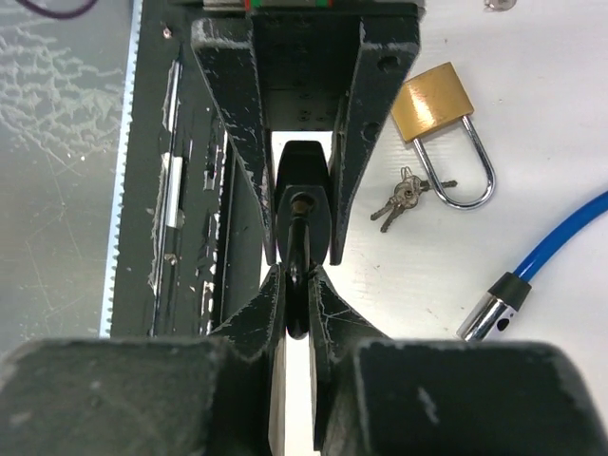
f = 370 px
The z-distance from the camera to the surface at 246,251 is 349 mm.
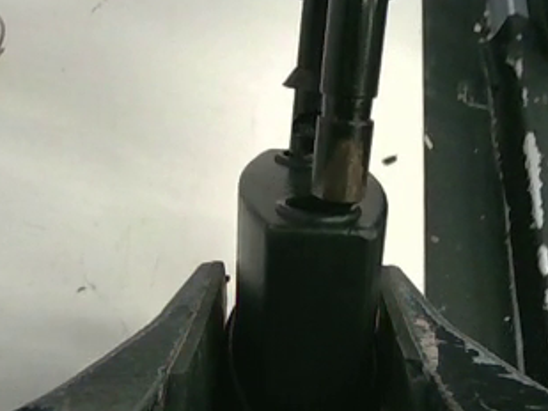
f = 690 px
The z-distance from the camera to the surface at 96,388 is 86 mm.
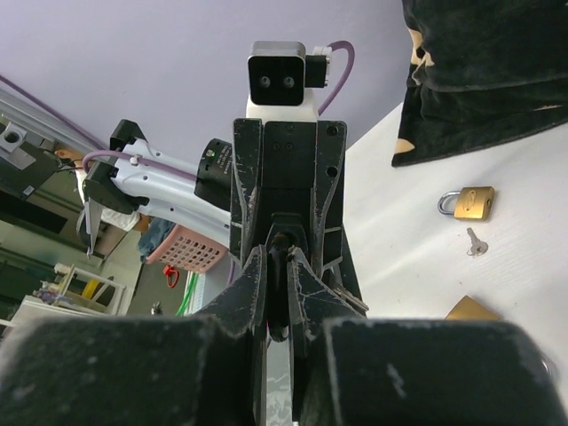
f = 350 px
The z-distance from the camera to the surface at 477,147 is 509 mm.
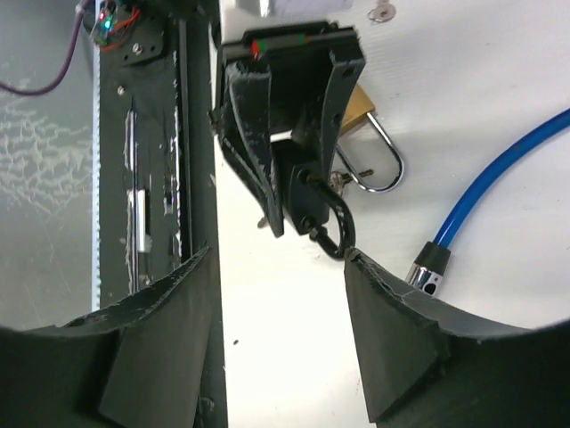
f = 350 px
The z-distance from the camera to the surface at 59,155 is 450 mm.
